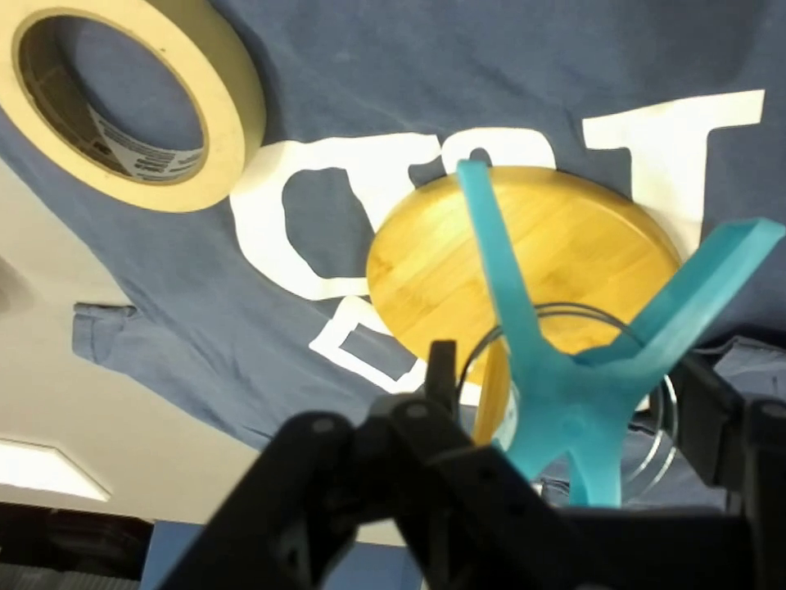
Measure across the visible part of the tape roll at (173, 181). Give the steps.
True span: about 12.0 cm
Edges: (1, 106), (264, 106)
Span in the image = 264 - 1 = 263 px
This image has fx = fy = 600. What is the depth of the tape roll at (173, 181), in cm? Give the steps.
Depth = focal length * true span / span in the image = 600 * 12.0 / 263 = 27.4 cm
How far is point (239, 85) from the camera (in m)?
0.241
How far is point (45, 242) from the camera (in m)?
0.383
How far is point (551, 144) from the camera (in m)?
0.252
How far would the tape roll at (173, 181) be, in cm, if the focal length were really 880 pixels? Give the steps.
Depth = focal length * true span / span in the image = 880 * 12.0 / 263 = 40.2 cm
